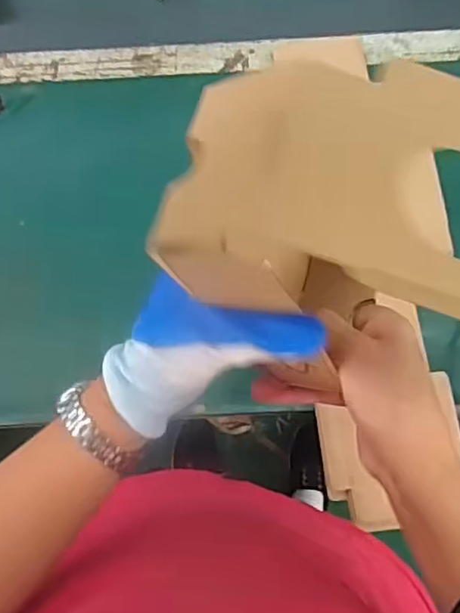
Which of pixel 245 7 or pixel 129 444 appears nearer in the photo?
pixel 129 444

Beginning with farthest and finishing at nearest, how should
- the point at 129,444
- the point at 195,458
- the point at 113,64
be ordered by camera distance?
the point at 195,458, the point at 113,64, the point at 129,444

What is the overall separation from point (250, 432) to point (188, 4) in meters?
0.901

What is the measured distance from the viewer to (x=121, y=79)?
59.7cm

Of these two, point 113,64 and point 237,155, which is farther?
point 113,64

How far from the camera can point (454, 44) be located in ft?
1.978

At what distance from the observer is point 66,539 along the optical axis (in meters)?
0.348

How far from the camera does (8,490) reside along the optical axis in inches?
12.86

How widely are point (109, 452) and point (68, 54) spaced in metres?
0.454

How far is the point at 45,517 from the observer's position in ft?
1.113

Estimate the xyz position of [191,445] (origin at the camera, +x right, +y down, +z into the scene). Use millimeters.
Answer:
(-80, 284, 1211)

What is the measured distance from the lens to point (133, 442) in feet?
1.094

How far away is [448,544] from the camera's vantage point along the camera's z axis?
29.1 cm

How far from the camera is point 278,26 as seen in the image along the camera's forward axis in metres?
0.609

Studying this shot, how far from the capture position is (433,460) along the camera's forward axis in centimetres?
29.5

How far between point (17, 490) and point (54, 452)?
1.12 inches

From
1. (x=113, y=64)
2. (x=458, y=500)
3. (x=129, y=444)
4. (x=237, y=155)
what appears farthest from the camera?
(x=113, y=64)

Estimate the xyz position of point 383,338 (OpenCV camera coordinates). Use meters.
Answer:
(0.086, 0.018, 0.331)

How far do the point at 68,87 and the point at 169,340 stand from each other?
410 mm

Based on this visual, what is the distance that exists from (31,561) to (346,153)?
278 millimetres

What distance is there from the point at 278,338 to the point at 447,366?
335 millimetres

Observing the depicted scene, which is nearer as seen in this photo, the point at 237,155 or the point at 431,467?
the point at 237,155

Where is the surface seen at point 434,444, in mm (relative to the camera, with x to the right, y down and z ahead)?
(103, 69, 299)
